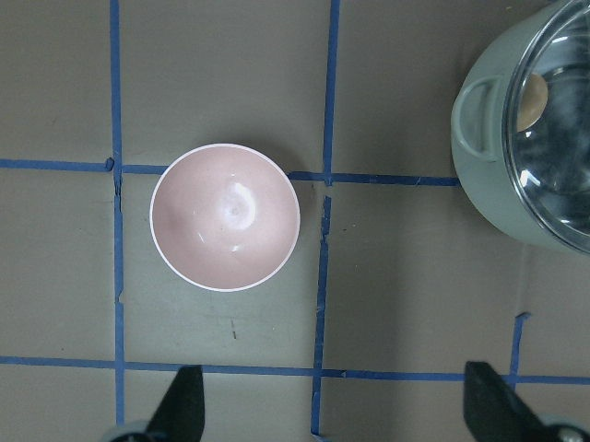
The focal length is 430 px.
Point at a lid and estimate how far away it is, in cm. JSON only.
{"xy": [548, 103], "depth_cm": 44.2}
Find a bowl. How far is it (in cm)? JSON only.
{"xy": [226, 218], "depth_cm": 48.8}
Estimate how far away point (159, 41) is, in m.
0.465
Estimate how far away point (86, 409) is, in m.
0.523
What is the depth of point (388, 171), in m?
0.487
